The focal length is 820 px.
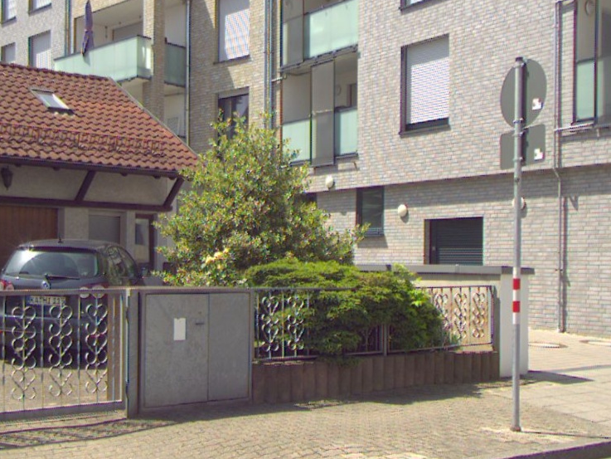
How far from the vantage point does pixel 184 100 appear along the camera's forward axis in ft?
84.3

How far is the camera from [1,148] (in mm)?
12599

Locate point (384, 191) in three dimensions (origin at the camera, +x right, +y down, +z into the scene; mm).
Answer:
(1842, -889, 20794)

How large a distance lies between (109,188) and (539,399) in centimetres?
922

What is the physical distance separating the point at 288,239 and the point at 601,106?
8053 millimetres

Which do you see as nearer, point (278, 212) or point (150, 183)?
point (278, 212)

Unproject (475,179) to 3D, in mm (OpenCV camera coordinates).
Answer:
(3597, -1022, 18890)

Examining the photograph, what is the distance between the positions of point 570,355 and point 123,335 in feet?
25.7

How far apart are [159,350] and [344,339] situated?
7.69 ft

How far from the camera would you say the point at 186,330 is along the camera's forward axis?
25.5 feet

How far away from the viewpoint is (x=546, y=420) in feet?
26.4

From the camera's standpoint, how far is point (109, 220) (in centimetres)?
1583

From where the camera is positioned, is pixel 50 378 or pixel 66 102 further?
pixel 66 102

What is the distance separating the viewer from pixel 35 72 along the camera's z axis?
674 inches

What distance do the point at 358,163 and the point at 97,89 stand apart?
22.8 feet

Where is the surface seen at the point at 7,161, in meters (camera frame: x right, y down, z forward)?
(-5.36, -1.19, 14.06)

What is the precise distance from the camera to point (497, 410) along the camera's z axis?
8402 millimetres

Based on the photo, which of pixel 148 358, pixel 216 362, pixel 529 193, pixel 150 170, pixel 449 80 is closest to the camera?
pixel 148 358

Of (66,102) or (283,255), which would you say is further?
(66,102)

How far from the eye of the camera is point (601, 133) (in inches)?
657

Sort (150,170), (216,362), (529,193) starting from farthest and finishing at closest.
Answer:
1. (529,193)
2. (150,170)
3. (216,362)

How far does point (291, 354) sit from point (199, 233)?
4540mm

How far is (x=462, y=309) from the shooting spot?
37.0ft
